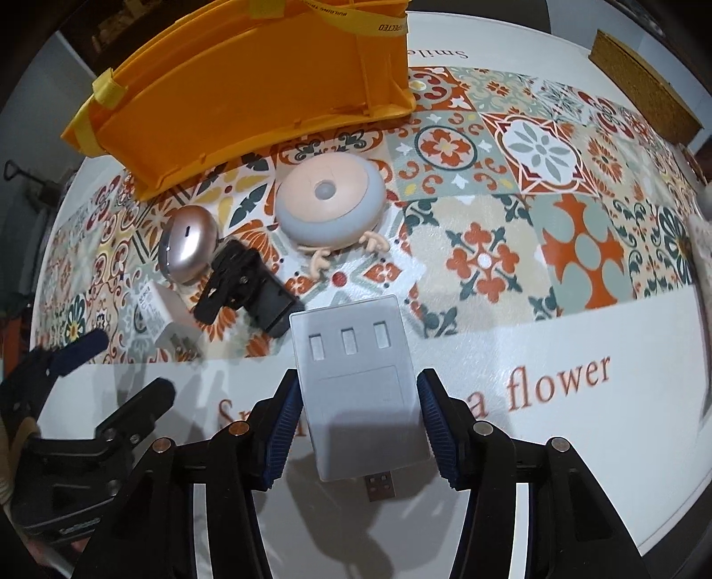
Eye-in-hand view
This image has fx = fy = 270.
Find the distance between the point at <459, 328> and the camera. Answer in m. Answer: about 0.15 meters
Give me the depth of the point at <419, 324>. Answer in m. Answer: about 0.16 meters
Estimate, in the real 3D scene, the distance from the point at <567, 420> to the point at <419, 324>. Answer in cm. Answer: about 12 centimeters
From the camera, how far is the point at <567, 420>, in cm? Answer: about 13 centimeters
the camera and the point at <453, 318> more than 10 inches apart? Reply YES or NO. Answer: NO
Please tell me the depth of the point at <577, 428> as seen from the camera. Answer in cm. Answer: about 13 centimeters
